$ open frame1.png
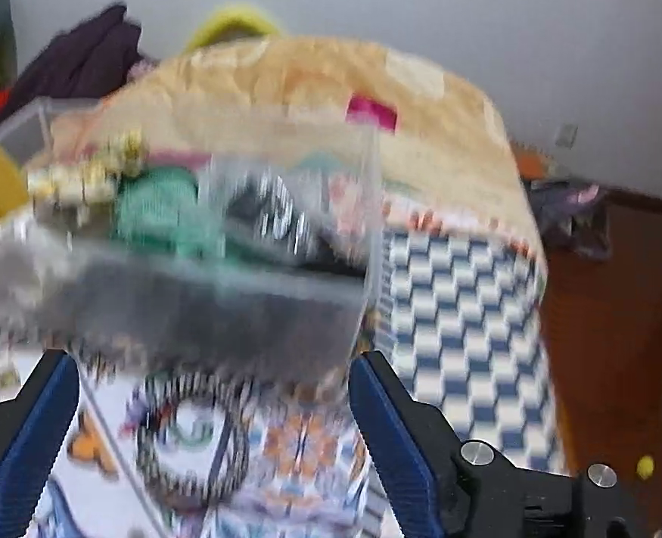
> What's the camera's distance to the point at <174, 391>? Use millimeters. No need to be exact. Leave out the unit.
212
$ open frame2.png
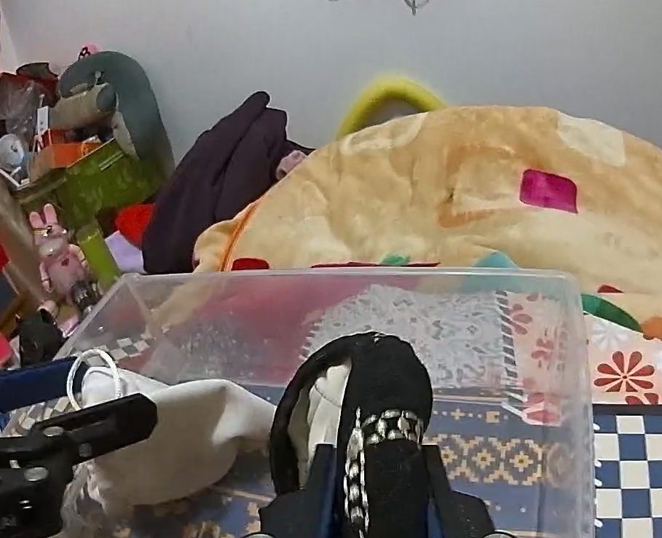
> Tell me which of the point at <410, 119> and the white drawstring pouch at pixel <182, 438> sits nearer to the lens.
white drawstring pouch at pixel <182, 438>
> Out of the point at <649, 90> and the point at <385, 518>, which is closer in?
point at <385, 518>
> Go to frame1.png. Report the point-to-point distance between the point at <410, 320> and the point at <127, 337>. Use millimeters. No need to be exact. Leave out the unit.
155
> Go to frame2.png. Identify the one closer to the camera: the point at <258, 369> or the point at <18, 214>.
point at <258, 369>
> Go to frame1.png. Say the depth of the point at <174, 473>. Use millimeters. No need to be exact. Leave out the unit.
181
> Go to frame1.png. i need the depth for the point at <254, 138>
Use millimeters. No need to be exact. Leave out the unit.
303
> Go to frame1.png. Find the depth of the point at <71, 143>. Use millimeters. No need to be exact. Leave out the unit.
307
